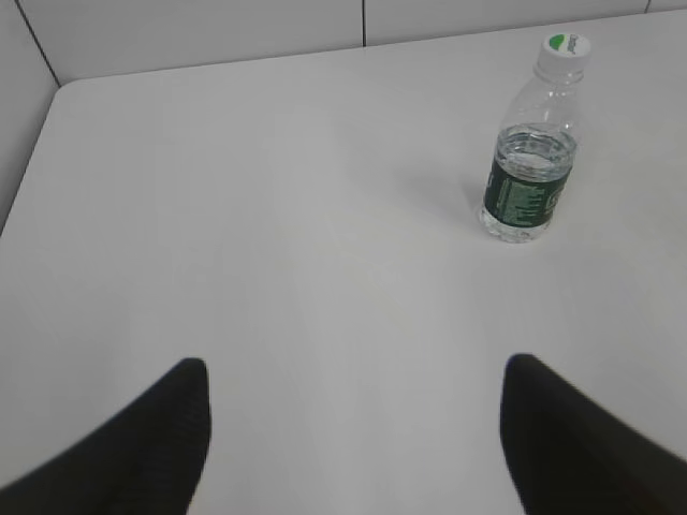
(1) In a straight line, how far is the bottle located at (528,173) from the fingertips?
Solution: 0.324 m
(2) Please report the distance between the fingertips and the cap located at (566,48).
Solution: 0.324 m
